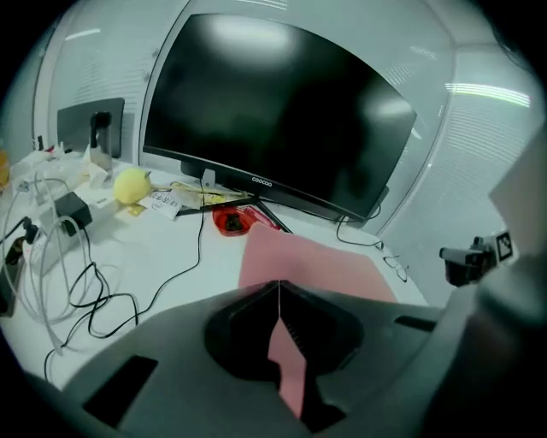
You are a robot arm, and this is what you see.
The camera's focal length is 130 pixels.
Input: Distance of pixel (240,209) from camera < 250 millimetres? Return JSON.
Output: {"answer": false}
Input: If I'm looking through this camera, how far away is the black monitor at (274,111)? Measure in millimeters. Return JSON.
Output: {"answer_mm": 198}
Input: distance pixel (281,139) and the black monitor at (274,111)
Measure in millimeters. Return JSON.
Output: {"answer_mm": 53}
